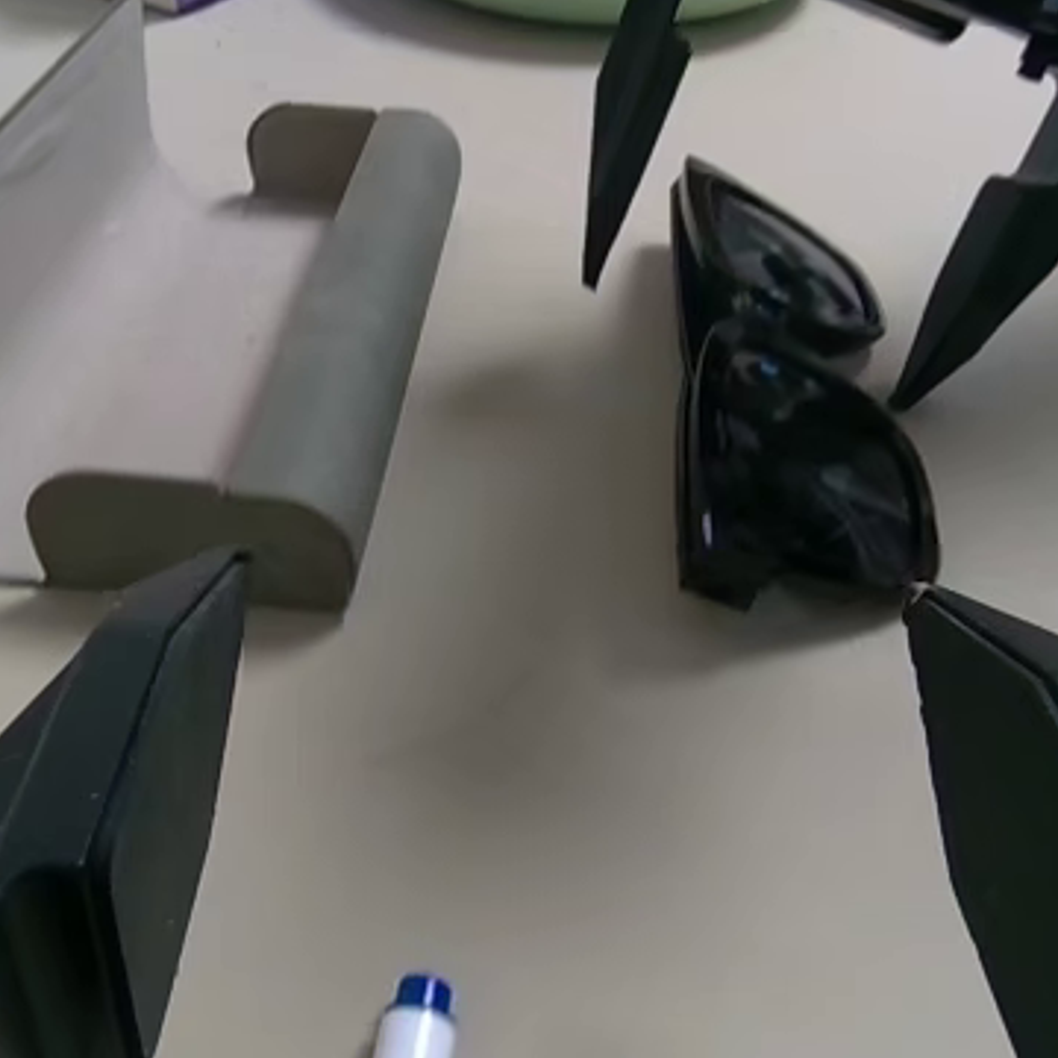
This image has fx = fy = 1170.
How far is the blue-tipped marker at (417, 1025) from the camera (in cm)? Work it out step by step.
Actual size ~ 1.0 cm
Opposite edges: (377, 1025), (454, 1025)
Size in pixels = 454 - 377 = 77 px
Depth = focal length * actual size / size in pixels = 1170 * 1.0 / 77 = 15.2 cm
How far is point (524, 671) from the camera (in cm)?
20.4
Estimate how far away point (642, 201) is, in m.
0.32
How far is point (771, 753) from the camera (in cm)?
19.3
